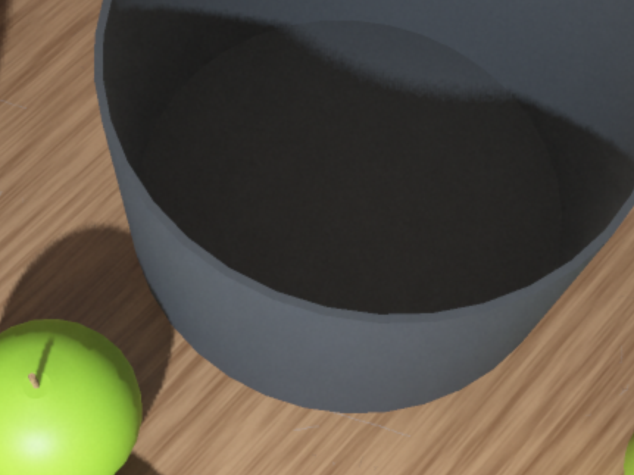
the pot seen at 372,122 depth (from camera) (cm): 50.8
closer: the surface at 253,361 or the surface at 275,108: surface at 253,361
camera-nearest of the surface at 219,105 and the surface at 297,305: surface at 297,305
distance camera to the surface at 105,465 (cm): 39.6
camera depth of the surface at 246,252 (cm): 47.7
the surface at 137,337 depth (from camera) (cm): 46.1
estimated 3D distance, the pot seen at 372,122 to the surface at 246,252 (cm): 8.7
